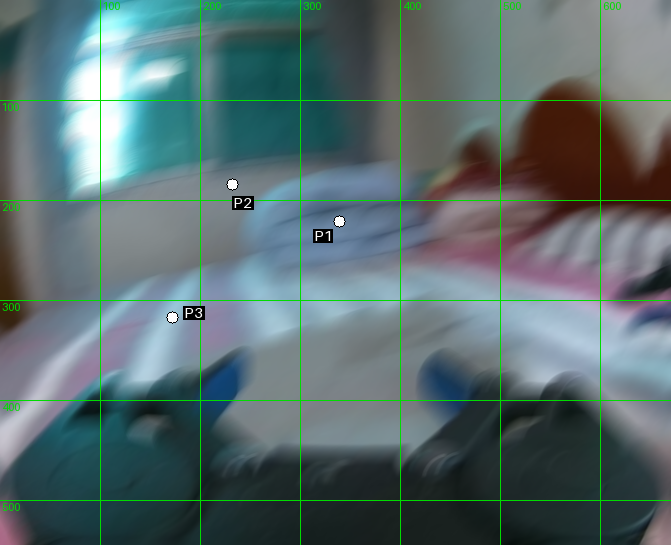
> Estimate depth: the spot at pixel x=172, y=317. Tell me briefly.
Close to 64.8 cm.
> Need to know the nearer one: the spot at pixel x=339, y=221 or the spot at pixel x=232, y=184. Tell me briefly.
Should be the spot at pixel x=339, y=221.
